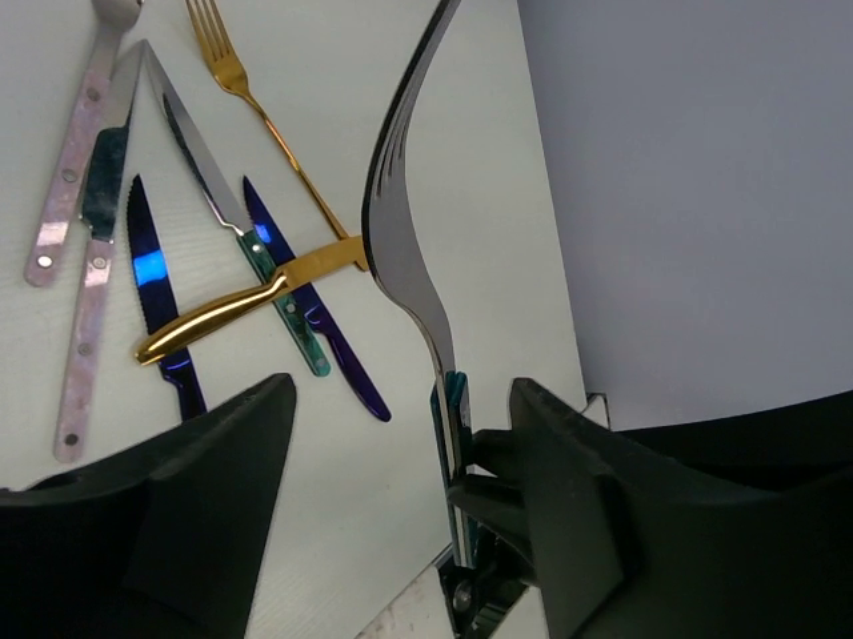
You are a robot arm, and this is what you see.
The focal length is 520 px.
(1) How far to the left or right of where the gripper is pointing is the teal handle located at column 249, row 242?
Solution: 10.7cm to the left
(2) Is the purple knife handle located at column 81, row 366 to the gripper's left or to its right?
Solution: Left
(3) what's the forward distance to the teal handle located at column 249, row 242 from the fingertips along the tool axis
Solution: Roughly 17.4cm
(4) What's the depth to the purple knife handle located at column 81, row 366?
Solution: Roughly 26.4cm
